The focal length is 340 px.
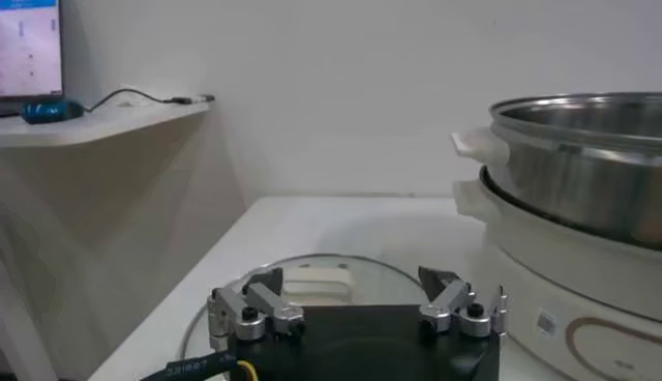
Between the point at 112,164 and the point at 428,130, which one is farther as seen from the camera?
the point at 112,164

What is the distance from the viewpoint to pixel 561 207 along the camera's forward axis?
0.263 metres

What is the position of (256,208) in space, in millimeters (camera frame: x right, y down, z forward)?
(-160, 30, 697)

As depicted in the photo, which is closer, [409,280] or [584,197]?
[584,197]

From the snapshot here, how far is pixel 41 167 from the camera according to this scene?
2.733 ft

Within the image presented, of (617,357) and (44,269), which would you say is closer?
(617,357)

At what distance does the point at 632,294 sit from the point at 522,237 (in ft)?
0.275

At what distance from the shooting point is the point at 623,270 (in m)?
0.241

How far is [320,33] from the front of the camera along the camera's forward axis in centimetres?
63.6

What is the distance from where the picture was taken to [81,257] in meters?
0.919

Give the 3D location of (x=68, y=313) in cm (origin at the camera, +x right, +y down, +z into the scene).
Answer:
(-79.8, 35.8, 101.0)

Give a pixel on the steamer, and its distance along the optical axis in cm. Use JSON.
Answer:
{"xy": [579, 156], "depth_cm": 24.1}

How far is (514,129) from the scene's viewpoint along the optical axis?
0.294 m

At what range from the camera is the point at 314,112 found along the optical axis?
0.689m

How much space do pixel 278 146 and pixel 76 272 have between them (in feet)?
2.364

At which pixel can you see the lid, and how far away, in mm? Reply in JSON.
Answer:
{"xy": [311, 285], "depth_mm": 354}

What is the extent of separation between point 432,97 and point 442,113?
35mm

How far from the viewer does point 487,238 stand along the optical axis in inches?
14.81

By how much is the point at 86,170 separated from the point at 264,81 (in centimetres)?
51.0
